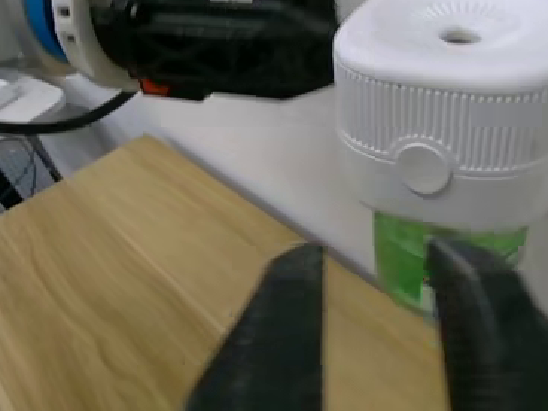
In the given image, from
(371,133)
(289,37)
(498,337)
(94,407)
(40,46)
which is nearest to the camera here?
(498,337)

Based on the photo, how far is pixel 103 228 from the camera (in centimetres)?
56.6

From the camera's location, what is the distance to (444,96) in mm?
116

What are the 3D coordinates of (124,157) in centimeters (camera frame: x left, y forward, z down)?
(16.2, 65.6, -5.3)

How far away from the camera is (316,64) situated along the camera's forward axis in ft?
0.568

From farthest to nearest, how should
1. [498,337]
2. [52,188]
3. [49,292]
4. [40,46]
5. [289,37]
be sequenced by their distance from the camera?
1. [52,188]
2. [49,292]
3. [40,46]
4. [289,37]
5. [498,337]

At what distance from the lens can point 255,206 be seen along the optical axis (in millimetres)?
534

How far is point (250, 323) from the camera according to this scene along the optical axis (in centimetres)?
7.6

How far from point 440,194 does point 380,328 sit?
0.290 m

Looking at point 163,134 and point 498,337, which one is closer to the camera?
point 498,337

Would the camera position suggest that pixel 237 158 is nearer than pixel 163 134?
Yes

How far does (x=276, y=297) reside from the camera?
0.080m

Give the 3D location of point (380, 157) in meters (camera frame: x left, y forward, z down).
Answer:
(-0.025, 0.132, -0.011)

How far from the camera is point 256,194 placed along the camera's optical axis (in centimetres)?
53.9

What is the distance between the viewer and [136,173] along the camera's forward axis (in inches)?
24.52

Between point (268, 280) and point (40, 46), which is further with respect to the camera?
point (40, 46)

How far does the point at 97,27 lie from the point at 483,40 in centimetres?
14.2

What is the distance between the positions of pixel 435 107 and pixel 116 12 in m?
0.128

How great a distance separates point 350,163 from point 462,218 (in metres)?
0.030

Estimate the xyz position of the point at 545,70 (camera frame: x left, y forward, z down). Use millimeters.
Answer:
(-55, 113, -27)

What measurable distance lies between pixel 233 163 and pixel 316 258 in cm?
46.2

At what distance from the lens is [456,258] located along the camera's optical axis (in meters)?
0.085

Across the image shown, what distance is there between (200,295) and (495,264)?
402 mm
